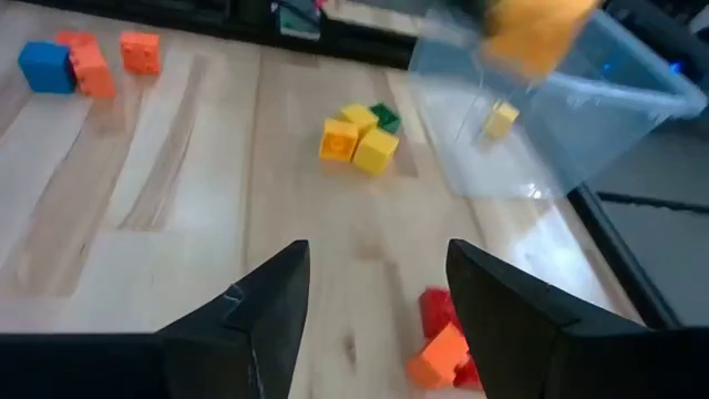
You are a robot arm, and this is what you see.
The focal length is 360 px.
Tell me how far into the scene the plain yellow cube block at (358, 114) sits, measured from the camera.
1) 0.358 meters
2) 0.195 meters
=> 1
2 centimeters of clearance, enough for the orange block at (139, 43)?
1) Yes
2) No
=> 2
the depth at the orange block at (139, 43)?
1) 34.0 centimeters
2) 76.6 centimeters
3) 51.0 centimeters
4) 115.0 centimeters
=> 1
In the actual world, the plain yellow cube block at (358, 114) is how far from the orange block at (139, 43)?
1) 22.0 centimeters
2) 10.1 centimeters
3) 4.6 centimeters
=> 1
